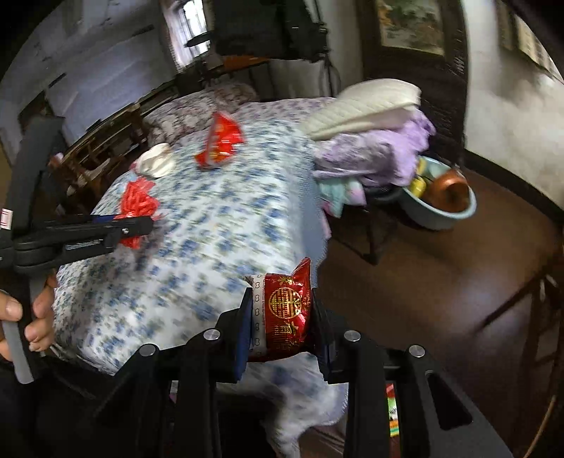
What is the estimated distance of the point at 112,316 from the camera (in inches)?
6.92

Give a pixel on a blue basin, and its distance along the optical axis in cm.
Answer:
[440,208], 65.4 cm

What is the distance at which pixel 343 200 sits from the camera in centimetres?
55.9

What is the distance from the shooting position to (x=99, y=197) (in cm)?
105.9

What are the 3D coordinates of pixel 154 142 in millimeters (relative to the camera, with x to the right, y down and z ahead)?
(-834, -636, 1135)

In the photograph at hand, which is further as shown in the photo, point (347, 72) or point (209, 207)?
point (347, 72)

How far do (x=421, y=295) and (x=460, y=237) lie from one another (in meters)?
0.362

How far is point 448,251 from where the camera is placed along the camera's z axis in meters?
0.670

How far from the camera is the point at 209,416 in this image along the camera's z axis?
41 millimetres

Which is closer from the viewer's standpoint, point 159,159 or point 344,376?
point 344,376

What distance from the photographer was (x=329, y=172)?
0.531 m

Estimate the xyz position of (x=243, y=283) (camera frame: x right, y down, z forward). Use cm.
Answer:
(-3.3, 3.6, 17.6)

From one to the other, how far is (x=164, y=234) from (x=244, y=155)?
0.591ft

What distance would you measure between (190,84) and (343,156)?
3068mm

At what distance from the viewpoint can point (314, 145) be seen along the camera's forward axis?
541 millimetres

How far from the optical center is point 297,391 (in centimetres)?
12.7

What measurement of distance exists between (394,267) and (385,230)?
0.570 ft

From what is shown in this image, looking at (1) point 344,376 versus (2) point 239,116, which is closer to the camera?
(1) point 344,376
